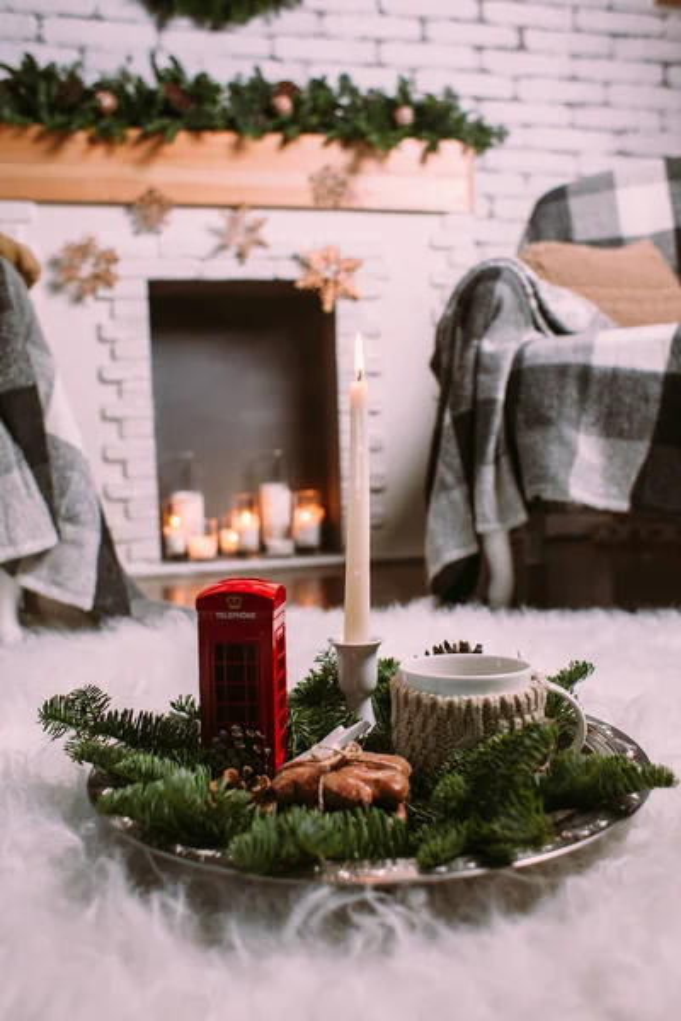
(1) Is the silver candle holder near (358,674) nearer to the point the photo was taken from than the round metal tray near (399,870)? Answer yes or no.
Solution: no
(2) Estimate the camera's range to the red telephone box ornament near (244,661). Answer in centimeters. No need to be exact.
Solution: 96
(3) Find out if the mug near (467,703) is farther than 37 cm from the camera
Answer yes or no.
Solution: yes
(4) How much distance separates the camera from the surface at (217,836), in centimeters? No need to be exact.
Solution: 84
